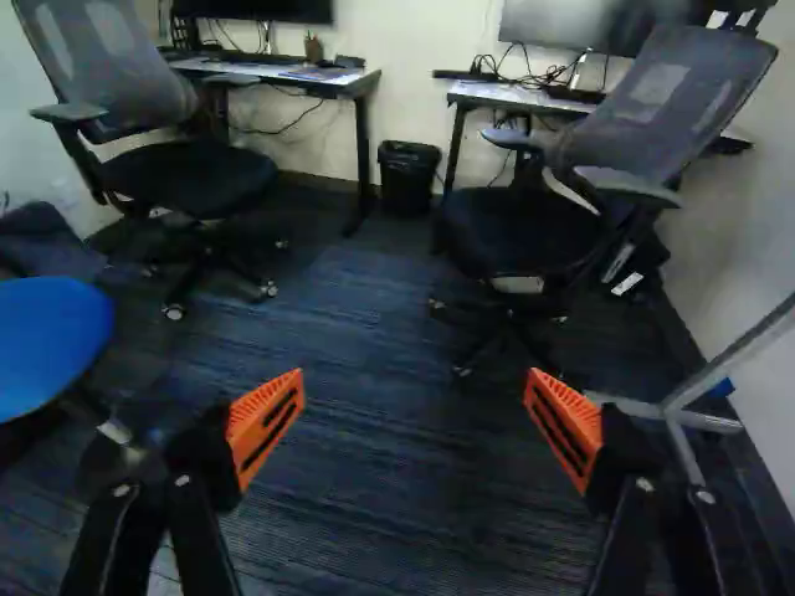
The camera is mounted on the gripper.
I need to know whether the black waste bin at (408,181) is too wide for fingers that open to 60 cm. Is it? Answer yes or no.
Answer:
no
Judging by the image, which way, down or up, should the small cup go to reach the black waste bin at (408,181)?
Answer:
down
